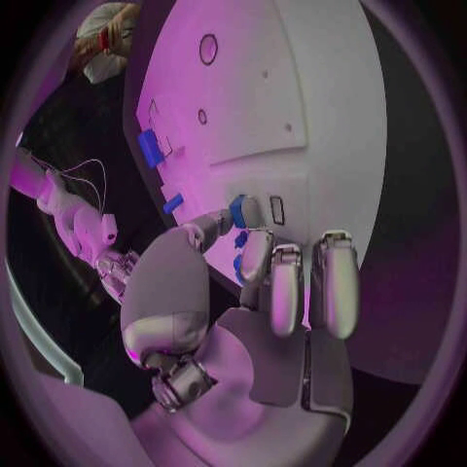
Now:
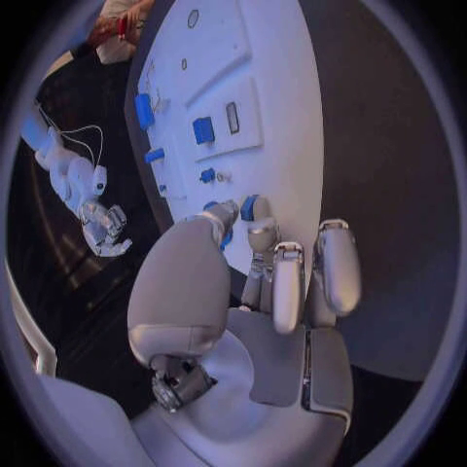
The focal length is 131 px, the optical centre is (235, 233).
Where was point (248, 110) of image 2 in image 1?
[297, 211]
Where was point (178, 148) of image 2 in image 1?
[201, 200]
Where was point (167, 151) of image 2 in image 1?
[186, 197]
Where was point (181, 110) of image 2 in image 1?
[202, 165]
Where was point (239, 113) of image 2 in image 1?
[286, 210]
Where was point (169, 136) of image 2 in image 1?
[188, 184]
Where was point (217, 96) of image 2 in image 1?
[257, 177]
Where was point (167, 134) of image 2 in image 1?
[185, 181]
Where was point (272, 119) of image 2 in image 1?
[321, 223]
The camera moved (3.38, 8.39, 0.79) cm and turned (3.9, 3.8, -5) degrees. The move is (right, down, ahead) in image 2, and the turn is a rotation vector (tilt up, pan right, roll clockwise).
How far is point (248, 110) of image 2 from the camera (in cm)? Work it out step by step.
Same point in image 1: (297, 211)
Lens distortion: too large to triangulate
Depth by eye ≈ 9.6 cm
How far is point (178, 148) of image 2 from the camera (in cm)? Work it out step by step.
Same point in image 1: (201, 200)
Lens distortion: too large to triangulate
Depth by eye ≈ 19.6 cm
